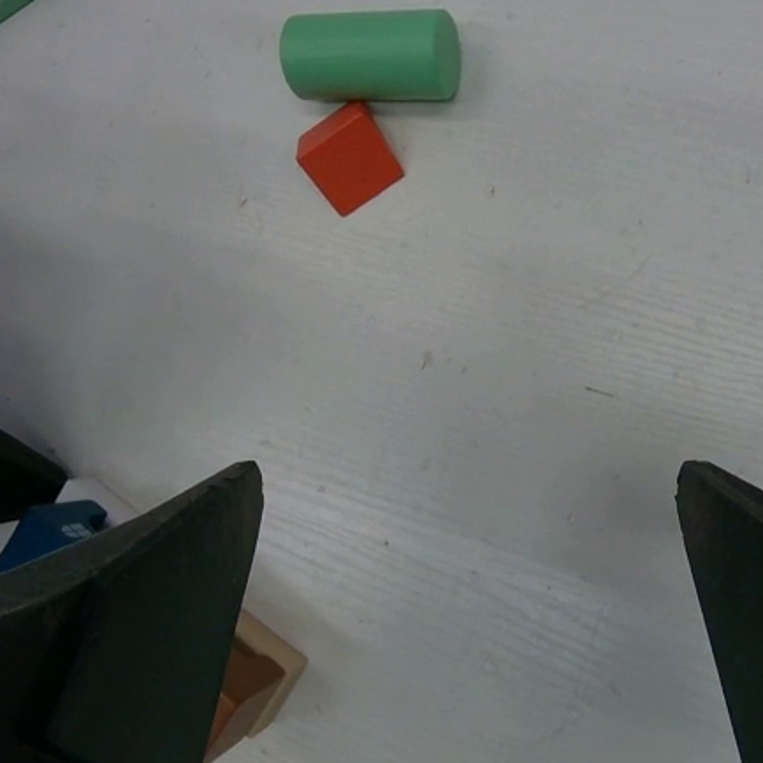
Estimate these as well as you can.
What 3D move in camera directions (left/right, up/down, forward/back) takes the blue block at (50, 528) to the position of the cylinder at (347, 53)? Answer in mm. 101 mm right, 160 mm up, 0 mm forward
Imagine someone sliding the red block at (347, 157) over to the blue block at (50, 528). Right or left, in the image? left
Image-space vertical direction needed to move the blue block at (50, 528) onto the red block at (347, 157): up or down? up
